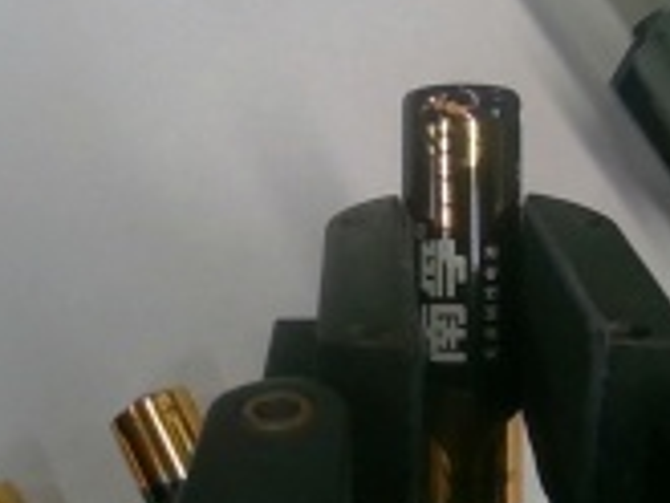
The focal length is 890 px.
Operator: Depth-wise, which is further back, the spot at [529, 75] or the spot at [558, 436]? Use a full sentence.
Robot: Measured from the camera, the farther of the spot at [529, 75] and the spot at [558, 436] is the spot at [529, 75].
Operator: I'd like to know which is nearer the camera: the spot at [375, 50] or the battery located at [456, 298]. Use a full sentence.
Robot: Between the battery located at [456, 298] and the spot at [375, 50], the nearer to the camera turns out to be the battery located at [456, 298].
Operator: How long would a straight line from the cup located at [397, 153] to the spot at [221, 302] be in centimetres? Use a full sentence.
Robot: I'd need a view that shows the cup, and this one doesn't.
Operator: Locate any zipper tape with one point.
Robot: I can't find the zipper tape in this picture.
